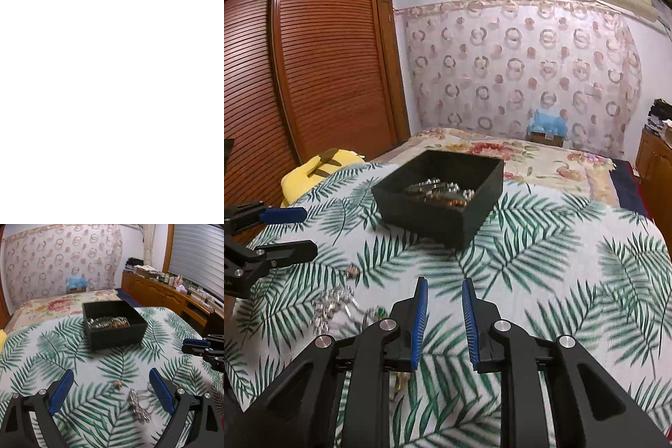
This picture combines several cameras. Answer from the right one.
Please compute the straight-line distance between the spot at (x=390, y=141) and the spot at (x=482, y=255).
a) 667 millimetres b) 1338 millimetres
b

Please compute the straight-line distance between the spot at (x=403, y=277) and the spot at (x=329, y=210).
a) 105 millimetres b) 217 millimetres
b

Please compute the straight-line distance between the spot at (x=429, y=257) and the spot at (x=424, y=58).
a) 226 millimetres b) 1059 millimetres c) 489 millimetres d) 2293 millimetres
d

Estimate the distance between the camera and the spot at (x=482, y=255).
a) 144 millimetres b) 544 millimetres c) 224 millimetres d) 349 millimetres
c

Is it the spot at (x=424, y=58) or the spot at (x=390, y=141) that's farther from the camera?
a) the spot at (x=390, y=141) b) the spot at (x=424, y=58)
b

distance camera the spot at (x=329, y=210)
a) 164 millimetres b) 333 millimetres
b

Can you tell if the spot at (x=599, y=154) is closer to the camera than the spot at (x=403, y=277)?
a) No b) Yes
a

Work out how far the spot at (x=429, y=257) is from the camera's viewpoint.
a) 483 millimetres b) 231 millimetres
b

